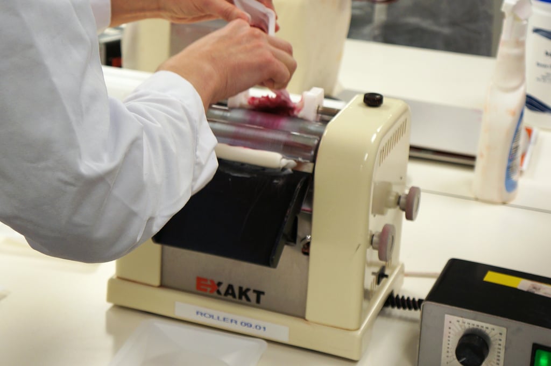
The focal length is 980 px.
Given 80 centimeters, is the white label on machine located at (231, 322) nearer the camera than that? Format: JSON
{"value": false}

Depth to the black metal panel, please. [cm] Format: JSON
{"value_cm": 98.4}

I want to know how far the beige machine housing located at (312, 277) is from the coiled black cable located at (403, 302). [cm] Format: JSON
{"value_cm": 13.2}

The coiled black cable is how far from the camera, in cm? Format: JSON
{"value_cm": 105.9}

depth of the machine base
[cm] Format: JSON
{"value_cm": 100.9}

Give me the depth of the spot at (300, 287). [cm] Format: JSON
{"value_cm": 100.0}

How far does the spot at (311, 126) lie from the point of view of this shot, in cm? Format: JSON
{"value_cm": 100.7}

